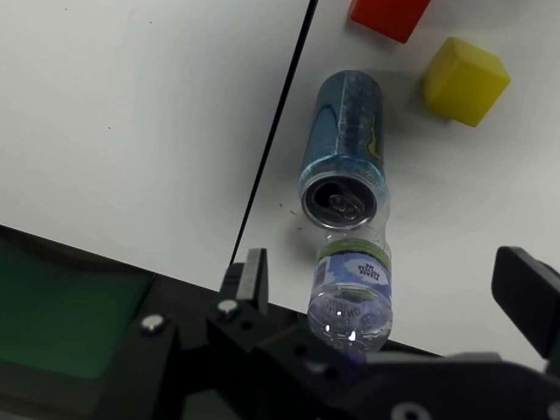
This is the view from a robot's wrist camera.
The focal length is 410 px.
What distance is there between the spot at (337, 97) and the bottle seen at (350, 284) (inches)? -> ~6.2 inches
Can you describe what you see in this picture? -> A blue drink can and a clear plastic bottle lie on a white surface near a yellow block and a red block, with black gripper parts at the edge of the view.
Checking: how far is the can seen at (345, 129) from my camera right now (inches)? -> ~12.1 inches
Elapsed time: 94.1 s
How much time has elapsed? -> The elapsed time is 94.1 s.
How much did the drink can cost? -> I can't tell the can's price from the photo.
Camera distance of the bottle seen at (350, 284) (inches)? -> ~13.5 inches
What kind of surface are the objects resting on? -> A white, flat surface
